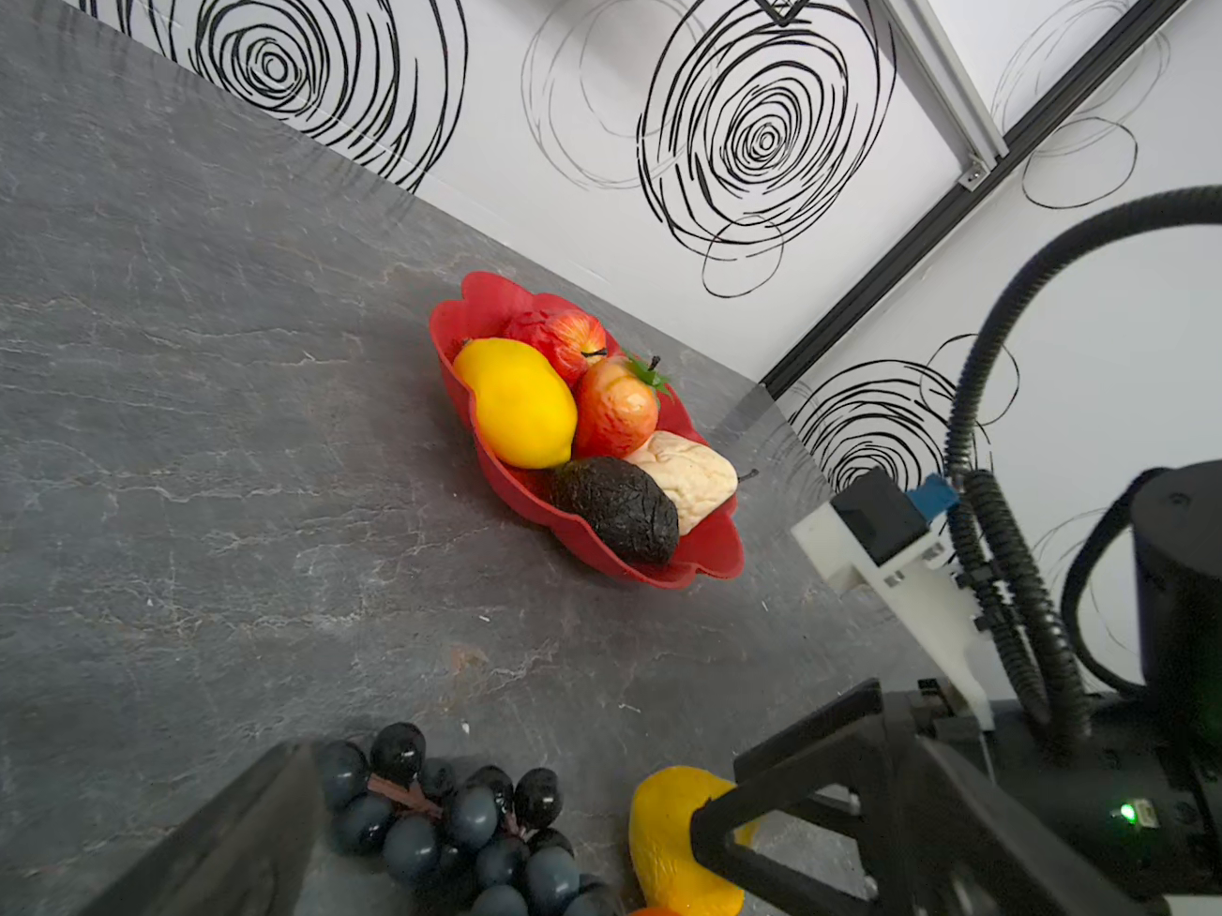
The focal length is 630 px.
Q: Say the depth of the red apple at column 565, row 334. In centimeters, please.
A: 41.2cm.
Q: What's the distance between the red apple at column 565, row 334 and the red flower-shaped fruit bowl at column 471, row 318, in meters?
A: 0.061m.
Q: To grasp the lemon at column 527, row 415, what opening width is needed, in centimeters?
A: 5.7cm.
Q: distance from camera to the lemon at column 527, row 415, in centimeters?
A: 36.3cm.
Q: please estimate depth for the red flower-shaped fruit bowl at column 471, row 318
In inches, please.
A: 16.1in.
